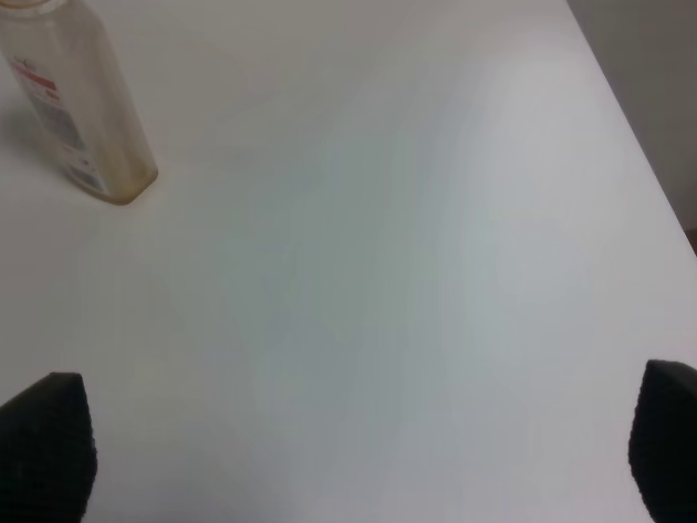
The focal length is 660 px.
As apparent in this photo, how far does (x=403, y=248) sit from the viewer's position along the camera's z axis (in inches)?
15.82

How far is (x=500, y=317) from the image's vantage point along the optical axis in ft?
1.224

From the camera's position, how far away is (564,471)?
12.71 inches

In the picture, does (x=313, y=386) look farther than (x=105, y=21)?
No

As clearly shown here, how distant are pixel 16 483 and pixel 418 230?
333mm

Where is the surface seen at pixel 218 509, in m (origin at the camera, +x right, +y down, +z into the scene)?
(-0.061, 0.116, 0.313)

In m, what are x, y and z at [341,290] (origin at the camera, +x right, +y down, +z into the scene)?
(-0.004, 0.017, 0.384)

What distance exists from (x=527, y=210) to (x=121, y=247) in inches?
9.86

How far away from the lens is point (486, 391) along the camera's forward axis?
347 millimetres

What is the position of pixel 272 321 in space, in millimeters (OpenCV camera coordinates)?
(-43, 34, 373)

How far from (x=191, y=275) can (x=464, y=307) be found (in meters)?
0.159

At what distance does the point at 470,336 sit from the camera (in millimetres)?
366

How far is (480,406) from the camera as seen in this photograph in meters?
0.342

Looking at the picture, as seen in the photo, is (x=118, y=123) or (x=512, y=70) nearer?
(x=118, y=123)

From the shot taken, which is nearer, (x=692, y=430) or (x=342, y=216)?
(x=692, y=430)

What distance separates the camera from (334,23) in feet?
1.740

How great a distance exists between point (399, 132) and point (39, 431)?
38.7cm

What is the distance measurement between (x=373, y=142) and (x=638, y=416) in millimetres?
352

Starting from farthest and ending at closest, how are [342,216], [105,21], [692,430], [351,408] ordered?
[105,21], [342,216], [351,408], [692,430]

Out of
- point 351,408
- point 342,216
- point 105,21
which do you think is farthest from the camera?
point 105,21

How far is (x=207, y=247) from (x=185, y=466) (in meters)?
0.134

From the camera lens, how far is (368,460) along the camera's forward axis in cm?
32.6

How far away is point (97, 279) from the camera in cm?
39.1
